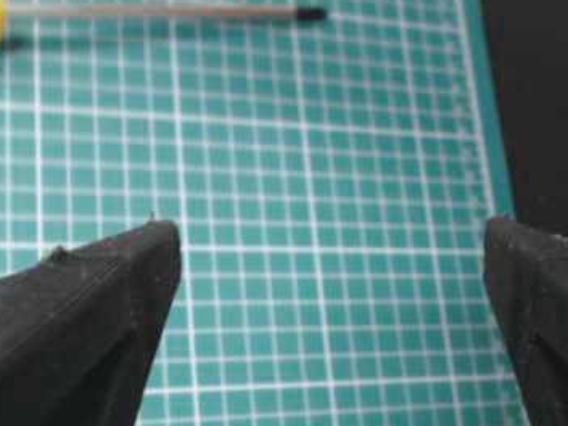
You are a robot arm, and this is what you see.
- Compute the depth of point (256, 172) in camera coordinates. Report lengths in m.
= 0.378
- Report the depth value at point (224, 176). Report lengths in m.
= 0.373
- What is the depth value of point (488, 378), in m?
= 0.383
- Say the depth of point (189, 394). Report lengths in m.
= 0.344
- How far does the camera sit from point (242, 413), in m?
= 0.348
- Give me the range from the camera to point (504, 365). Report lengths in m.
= 0.388
